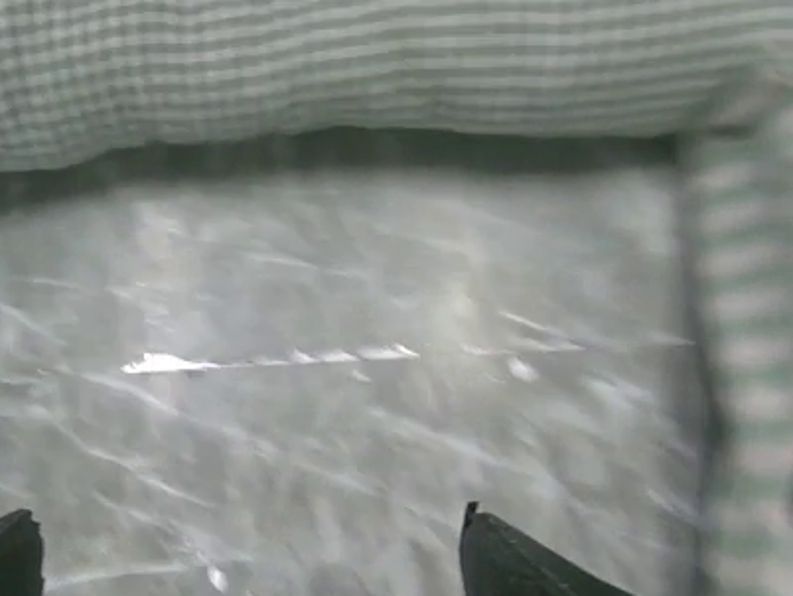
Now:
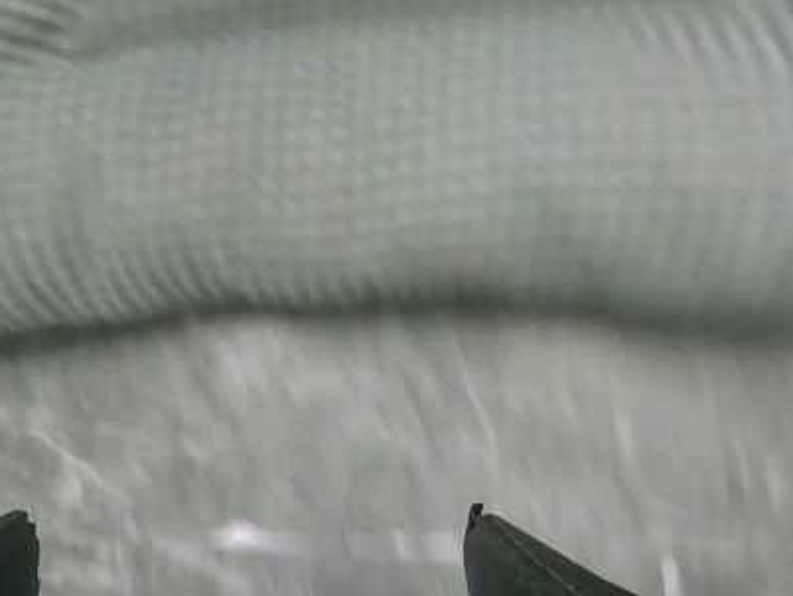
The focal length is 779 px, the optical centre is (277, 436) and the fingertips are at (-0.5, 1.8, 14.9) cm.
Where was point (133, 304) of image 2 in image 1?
[64, 147]
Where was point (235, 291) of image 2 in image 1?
[152, 133]
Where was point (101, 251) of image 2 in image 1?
[38, 96]
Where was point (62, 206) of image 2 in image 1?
[5, 44]
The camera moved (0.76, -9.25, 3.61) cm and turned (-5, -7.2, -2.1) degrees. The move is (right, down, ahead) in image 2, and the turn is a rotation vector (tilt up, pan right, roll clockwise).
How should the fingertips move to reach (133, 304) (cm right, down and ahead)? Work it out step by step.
Same point in image 1: (64, 147)
Lens distortion: small
With the camera's turn undone = (64, 147) rotated by (5, 7.2, 2.1) degrees = (172, 69)
Disparity in y = 69 − 304 = -235 px
Pixels from centre = 69 − 436 = -367 px
Depth = (focal length × move down − pixels from centre × move ahead) / disparity = (779 × (-9.25) − (-367) × 3.61) / (-235) = (-7205.75 − (-1324.87)) / (-235) = -5880.88 / (-235) = 25.0 cm
Right of the camera = (x − centre x) × depth / focal length = (133 − 277) × 25.0 / 779 = -4.6 cm
Down from the camera = (y − centre y) × depth / focal length = (304 − 436) × 25.0 / 779 = -4.2 cm
From the fingertips = (right, down, depth) − fingertips = (-4.6, -4.2, 25.0) − (-0.5, 1.8, 14.9) = (-4.1, -6.0, 10.1) cm
Between the fingers? no
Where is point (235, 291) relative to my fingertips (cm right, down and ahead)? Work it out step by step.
Same point in image 1: (152, 133)
Lens distortion: small
With the camera's turn undone = (152, 133) rotated by (5, 7.2, 2.1) degrees = (261, 53)
Disparity in y = 53 − 291 = -238 px
Pixels from centre = 53 − 436 = -383 px
Depth = (focal length × move down − pixels from centre × move ahead) / disparity = (779 × (-9.25) − (-383) × 3.61) / (-238) = (-7205.75 − (-1382.63)) / (-238) = -5823.12 / (-238) = 24.5 cm
Right of the camera = (x − centre x) × depth / focal length = (235 − 277) × 24.5 / 779 = -1.3 cm
Down from the camera = (y − centre y) × depth / focal length = (291 − 436) × 24.5 / 779 = -4.6 cm
From the fingertips = (right, down, depth) − fingertips = (-1.3, -4.6, 24.5) − (-0.5, 1.8, 14.9) = (-0.8, -6.4, 9.6) cm
Between the fingers? no
